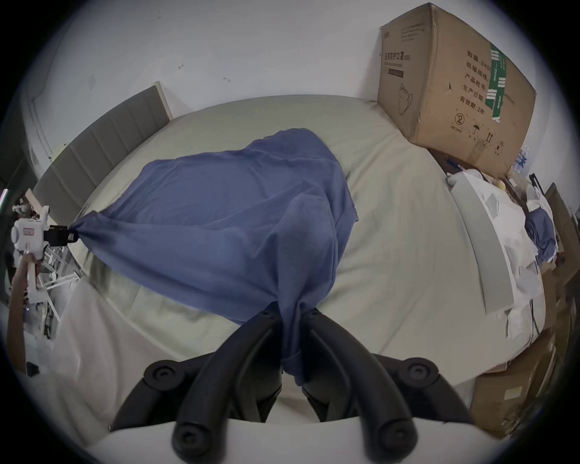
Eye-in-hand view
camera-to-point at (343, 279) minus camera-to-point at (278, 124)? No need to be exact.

About -29 cm.

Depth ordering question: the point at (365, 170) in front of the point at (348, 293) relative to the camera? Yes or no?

No.

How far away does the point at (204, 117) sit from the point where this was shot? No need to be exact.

About 73 cm.

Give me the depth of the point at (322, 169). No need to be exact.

About 29 cm.

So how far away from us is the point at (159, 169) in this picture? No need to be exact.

About 38 cm.

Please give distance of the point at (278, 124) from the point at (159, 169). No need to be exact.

About 40 cm.

